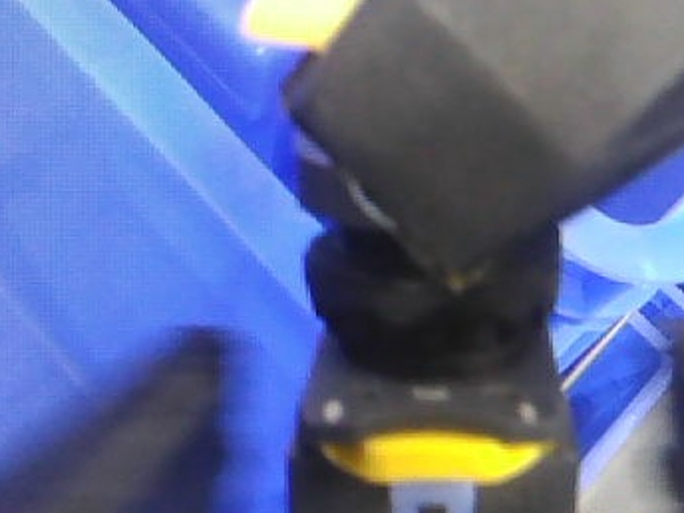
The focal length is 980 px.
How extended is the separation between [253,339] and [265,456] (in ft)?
0.165

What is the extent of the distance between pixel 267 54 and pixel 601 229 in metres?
0.095

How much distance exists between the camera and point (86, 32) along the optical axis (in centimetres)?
21.8

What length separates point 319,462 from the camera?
106 millimetres

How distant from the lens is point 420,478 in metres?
0.105

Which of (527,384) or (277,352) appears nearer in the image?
(527,384)

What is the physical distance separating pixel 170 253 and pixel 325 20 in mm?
138

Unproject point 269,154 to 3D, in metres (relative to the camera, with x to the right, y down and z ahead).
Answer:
(-0.021, -0.030, 0.284)

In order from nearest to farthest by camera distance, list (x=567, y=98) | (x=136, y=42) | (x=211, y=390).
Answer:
(x=567, y=98) < (x=211, y=390) < (x=136, y=42)

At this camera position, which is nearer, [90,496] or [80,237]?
[90,496]

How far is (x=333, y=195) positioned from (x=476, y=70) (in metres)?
0.024

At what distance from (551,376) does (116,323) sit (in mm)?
213

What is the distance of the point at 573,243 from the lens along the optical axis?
0.718 ft

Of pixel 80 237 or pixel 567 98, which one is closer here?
pixel 567 98

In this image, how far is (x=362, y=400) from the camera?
10.4 centimetres

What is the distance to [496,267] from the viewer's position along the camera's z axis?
0.320 ft

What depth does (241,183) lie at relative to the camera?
8.28 inches

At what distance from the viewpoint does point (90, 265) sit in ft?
0.934

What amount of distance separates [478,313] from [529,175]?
0.052 feet

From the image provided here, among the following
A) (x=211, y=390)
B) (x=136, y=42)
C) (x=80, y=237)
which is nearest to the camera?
(x=211, y=390)

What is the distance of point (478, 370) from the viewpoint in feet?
0.334

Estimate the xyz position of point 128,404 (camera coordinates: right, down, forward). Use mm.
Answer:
(-22, 15, 108)

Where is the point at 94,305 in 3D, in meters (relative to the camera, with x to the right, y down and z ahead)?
(-0.072, 0.014, 0.301)
